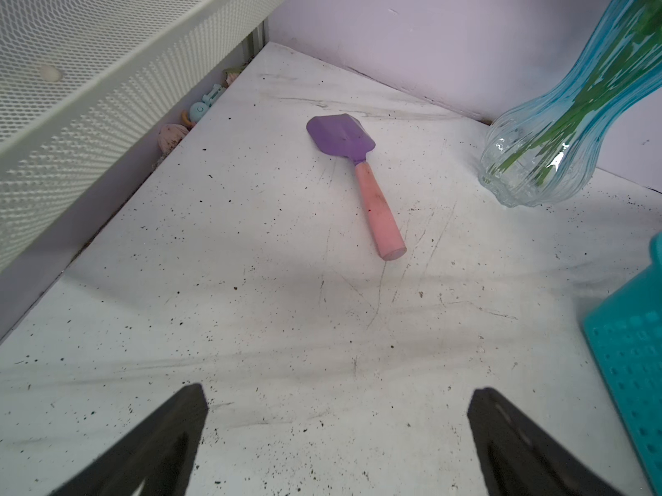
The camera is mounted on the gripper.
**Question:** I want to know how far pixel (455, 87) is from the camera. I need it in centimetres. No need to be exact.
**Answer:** 38 cm

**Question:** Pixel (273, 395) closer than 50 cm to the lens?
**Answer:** yes

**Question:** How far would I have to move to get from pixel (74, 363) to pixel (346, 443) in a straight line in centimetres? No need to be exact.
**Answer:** 21 cm

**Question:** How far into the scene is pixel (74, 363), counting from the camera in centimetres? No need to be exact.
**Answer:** 22 cm

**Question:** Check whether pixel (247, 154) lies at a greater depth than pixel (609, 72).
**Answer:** yes

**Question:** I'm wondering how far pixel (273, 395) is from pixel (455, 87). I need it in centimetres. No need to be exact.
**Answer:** 42 cm

